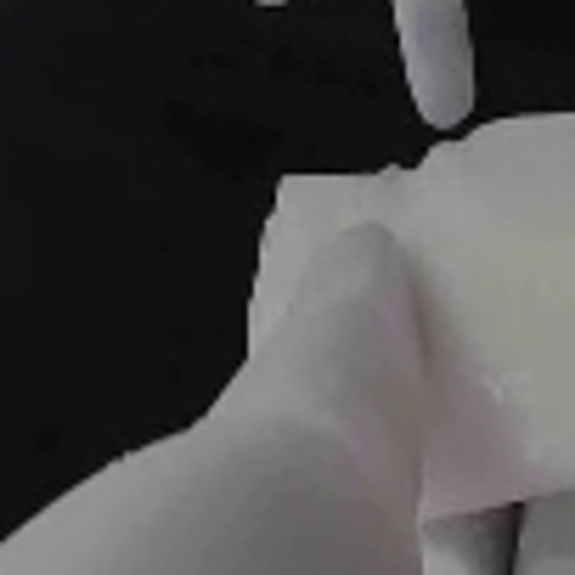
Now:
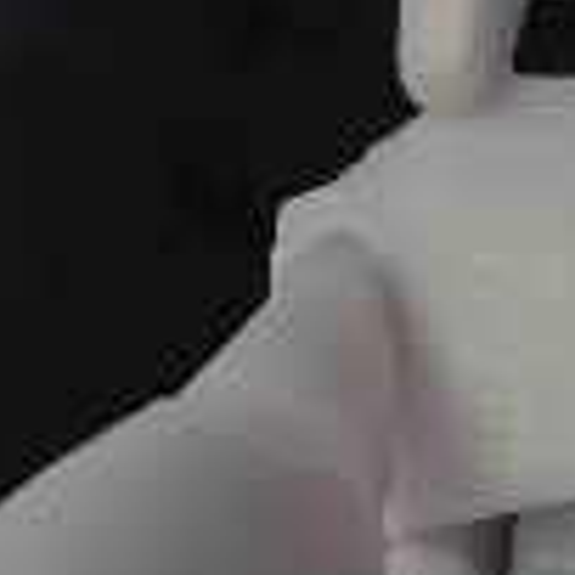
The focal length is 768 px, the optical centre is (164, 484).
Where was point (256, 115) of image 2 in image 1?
[254, 43]
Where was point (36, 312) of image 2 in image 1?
[44, 272]
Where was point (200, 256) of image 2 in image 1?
[205, 195]
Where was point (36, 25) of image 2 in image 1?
out of view
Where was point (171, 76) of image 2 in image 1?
[165, 14]
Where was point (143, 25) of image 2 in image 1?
out of view
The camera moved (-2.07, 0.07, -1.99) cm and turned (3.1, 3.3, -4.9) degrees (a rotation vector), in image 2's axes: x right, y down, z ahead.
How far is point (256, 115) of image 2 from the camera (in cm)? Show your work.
In image 1: (254, 43)
Lens distortion: too large to triangulate
Depth ≈ 83.6 cm
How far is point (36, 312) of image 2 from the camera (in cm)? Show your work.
In image 1: (44, 272)
Lens distortion: too large to triangulate
Depth ≈ 83.0 cm
